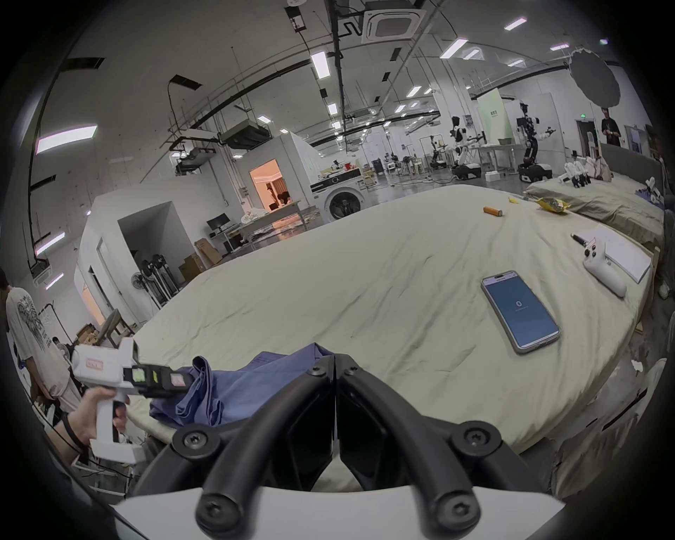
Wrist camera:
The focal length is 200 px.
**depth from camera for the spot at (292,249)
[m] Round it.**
0.9 m

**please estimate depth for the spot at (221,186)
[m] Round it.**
5.9 m

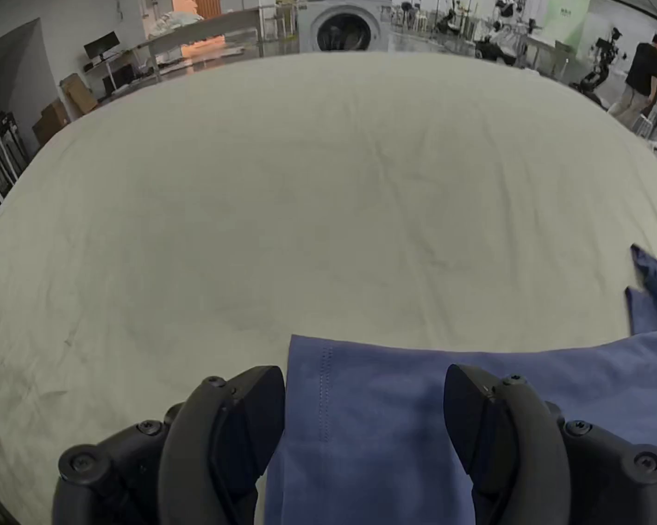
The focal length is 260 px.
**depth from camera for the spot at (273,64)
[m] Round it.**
0.5 m

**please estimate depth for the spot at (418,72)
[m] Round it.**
0.4 m

